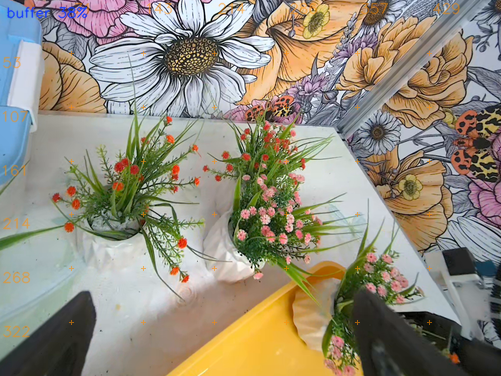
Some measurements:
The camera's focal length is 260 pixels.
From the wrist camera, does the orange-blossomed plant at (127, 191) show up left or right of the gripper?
Left
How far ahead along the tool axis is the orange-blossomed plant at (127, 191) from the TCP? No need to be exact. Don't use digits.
Seventeen centimetres
